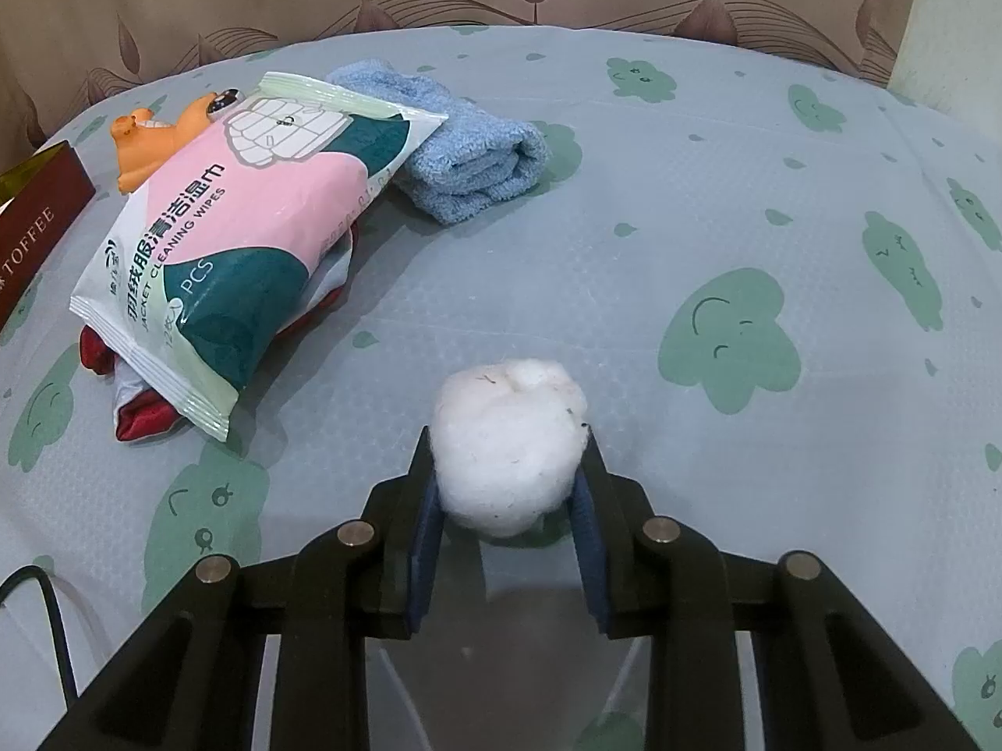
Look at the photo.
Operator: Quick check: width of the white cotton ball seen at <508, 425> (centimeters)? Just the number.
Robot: 3.3
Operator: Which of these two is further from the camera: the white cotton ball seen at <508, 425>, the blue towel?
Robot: blue towel
